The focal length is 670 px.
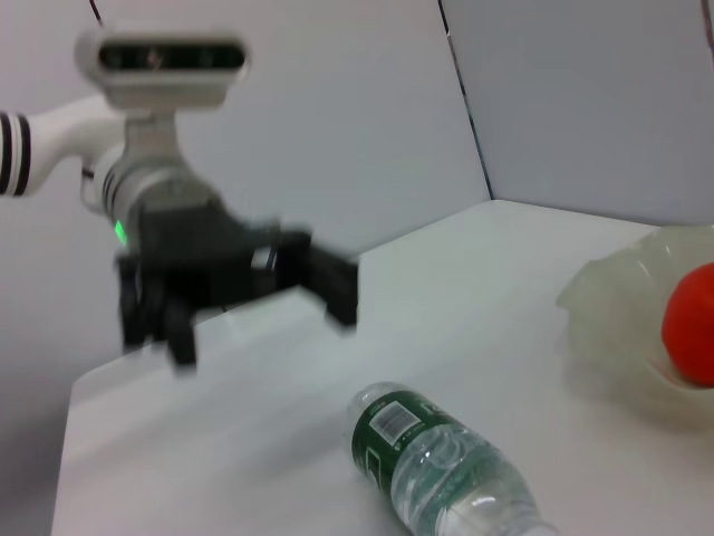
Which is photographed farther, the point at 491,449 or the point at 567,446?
the point at 567,446

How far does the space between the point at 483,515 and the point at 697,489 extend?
0.390 ft

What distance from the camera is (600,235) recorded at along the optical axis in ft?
2.31

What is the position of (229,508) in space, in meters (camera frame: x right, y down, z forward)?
(-0.091, 0.160, 0.457)

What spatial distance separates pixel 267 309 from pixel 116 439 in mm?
252

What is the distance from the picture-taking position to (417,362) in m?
0.57

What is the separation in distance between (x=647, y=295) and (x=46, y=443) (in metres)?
0.70

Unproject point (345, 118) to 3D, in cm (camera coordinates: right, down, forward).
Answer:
(-2.5, -19.7, 88.1)

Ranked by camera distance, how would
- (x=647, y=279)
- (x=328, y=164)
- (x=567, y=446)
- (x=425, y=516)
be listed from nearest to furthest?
(x=425, y=516), (x=567, y=446), (x=647, y=279), (x=328, y=164)

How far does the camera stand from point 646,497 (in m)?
0.35

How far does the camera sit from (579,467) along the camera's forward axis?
0.39m

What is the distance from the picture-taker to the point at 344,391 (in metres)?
0.56

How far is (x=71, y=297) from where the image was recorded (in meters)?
0.80

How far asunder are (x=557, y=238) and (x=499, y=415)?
1.088 feet

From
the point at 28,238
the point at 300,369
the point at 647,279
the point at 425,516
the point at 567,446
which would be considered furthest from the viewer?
the point at 28,238

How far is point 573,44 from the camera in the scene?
68.9 centimetres

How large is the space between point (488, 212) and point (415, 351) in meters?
0.37

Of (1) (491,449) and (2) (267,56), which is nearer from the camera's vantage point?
(1) (491,449)

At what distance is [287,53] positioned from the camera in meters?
0.84

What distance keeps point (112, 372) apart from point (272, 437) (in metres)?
0.34

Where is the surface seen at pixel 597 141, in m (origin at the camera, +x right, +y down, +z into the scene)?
(0.245, -0.135, 0.716)

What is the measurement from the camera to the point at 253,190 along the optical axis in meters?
0.86

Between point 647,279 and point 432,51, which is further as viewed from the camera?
point 432,51
